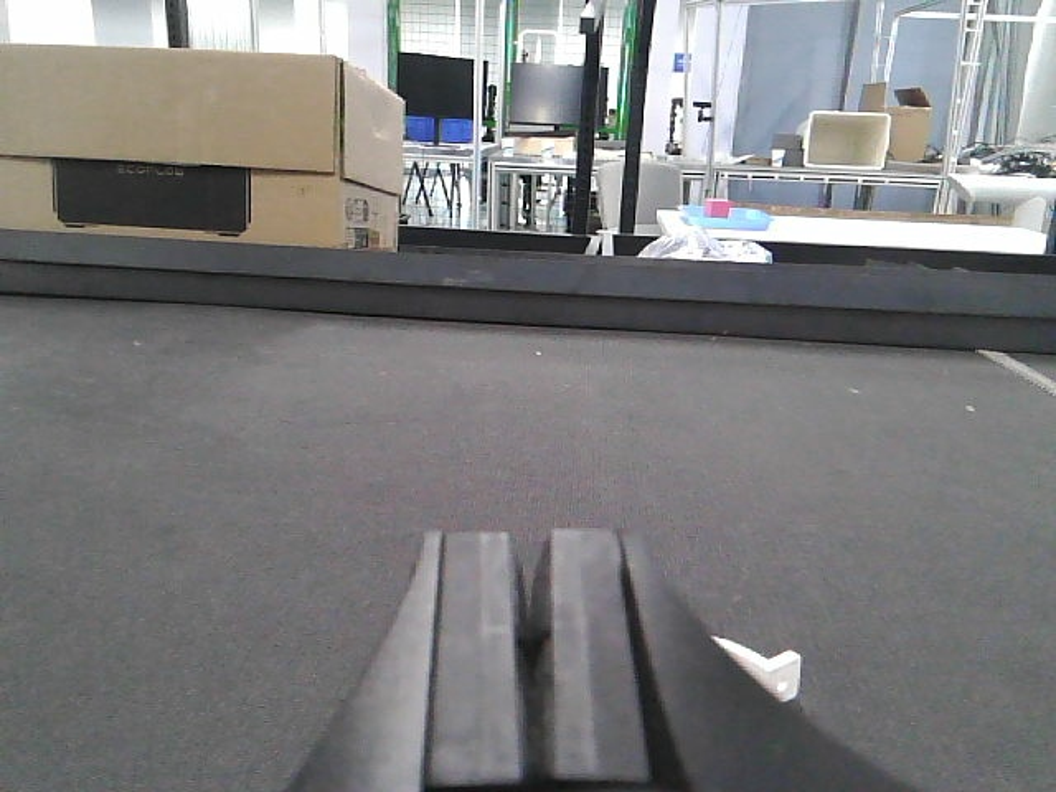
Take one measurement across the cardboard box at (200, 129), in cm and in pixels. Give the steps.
True span ≈ 20.6 cm
Endpoints: (195, 237), (204, 51)
Span in pixels = √((204 − 195)² + (237 − 51)²) = 186 px
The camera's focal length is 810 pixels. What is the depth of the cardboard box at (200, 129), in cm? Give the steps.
Distance from the camera = focal length × true span / span in pixels = 810 × 20.6 / 186 = 89.7 cm
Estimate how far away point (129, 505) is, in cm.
49.2
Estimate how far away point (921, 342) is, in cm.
88.1
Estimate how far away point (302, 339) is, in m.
0.842
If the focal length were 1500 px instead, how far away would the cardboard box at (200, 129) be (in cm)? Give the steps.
Distance from the camera = focal length × true span / span in pixels = 1500 × 20.6 / 186 = 166.1 cm
